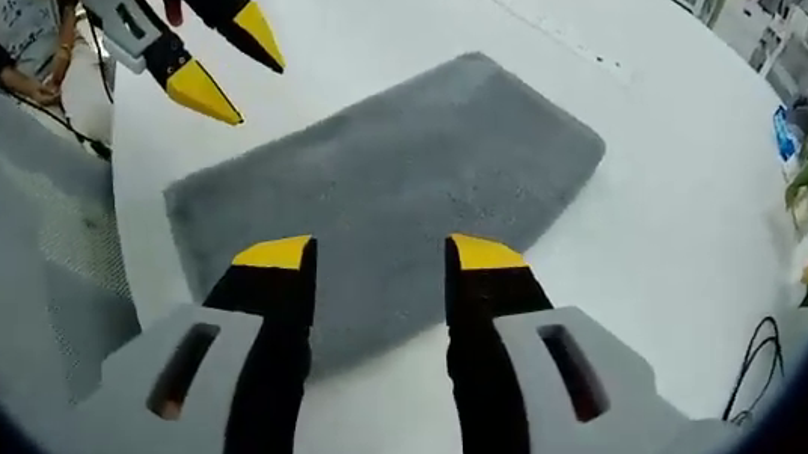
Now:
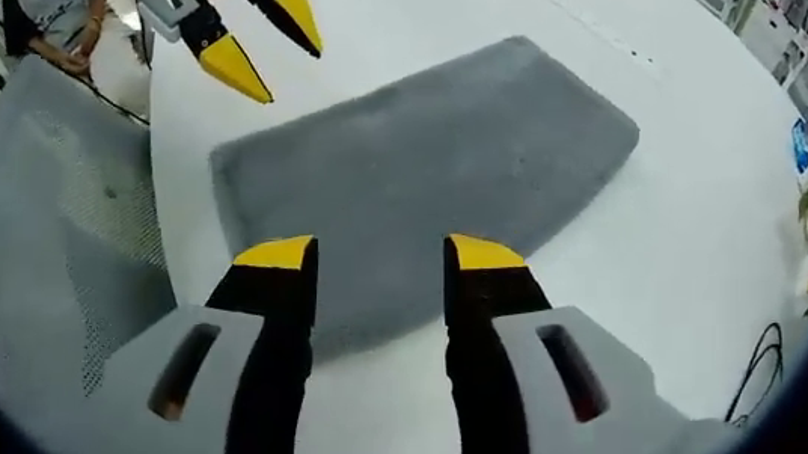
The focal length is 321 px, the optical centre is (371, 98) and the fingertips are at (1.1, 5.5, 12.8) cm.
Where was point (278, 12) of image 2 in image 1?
[238, 33]
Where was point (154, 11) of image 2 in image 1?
[118, 43]
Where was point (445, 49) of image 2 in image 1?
[409, 63]
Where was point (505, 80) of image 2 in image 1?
[458, 101]
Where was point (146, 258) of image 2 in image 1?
[117, 289]
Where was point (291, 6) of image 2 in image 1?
[251, 26]
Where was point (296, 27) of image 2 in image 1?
[257, 46]
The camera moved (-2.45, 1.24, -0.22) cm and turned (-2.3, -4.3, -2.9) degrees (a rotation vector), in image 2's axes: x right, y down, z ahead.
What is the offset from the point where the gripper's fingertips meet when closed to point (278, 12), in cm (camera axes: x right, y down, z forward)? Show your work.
Match in image 1: (238, 33)
Lens distortion: too large to triangulate
Estimated depth ≈ 19.6 cm
Right of the camera ≈ -6.0 cm
Down from the camera ≈ -5.5 cm
Offset = (right, down, depth) - fingertips = (-6.0, -5.5, 19.6) - (1.1, 5.5, 12.8) = (-7.1, -11.0, 6.8) cm
Would the fingertips close on that exact spot? no
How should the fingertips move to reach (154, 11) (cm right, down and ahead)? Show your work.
Match in image 1: (118, 43)
Lens distortion: too large to triangulate
Estimated depth ≈ 14.7 cm
Right of the camera ≈ -12.3 cm
Down from the camera ≈ -5.0 cm
Offset = (right, down, depth) - fingertips = (-12.3, -5.0, 14.7) - (1.1, 5.5, 12.8) = (-13.4, -10.5, 1.9) cm
Would the fingertips close on that exact spot? no
